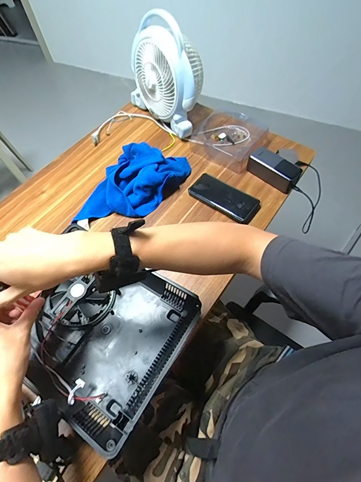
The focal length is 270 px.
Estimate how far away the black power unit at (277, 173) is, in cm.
69.0
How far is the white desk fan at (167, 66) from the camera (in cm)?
75.6
